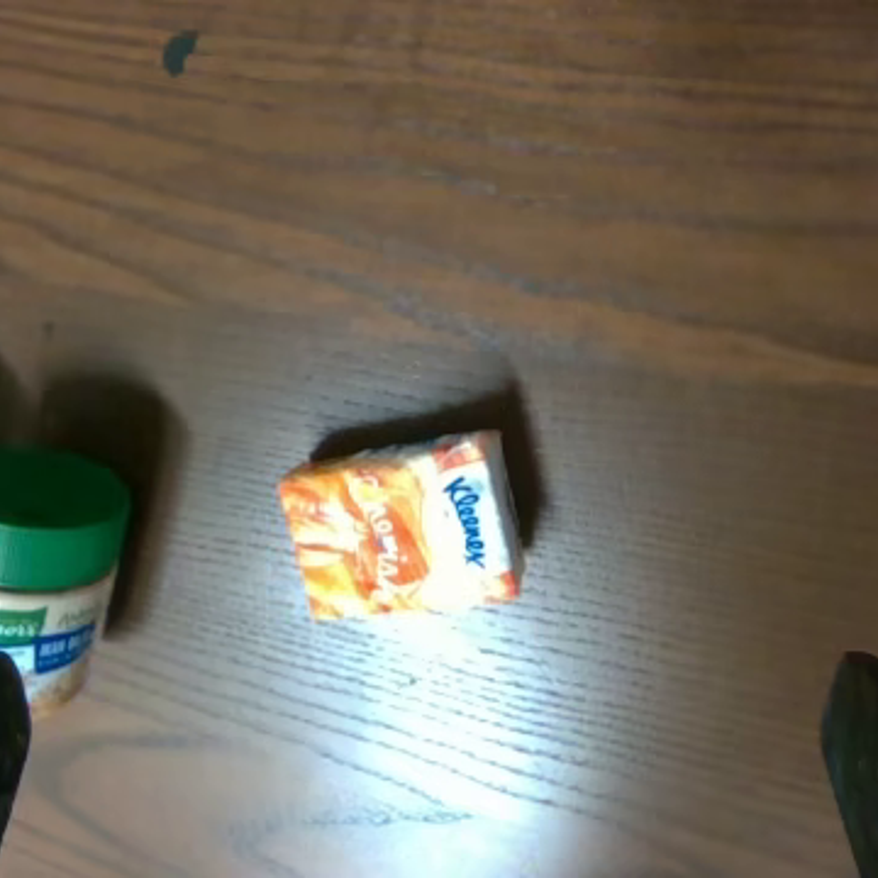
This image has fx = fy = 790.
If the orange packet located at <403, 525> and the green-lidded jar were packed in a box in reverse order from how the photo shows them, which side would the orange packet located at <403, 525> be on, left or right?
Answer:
left
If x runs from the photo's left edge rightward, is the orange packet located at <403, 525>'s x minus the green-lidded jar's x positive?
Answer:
yes
